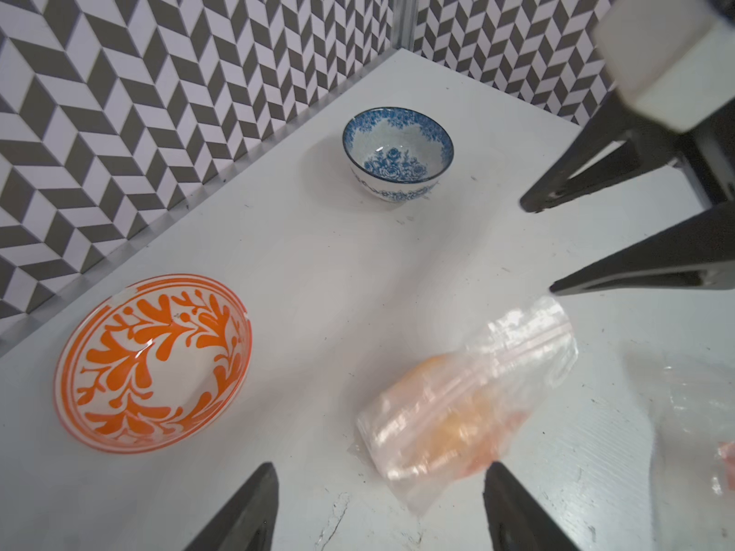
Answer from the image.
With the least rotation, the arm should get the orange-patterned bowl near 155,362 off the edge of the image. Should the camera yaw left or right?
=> right
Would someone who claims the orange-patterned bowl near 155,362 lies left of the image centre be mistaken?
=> no
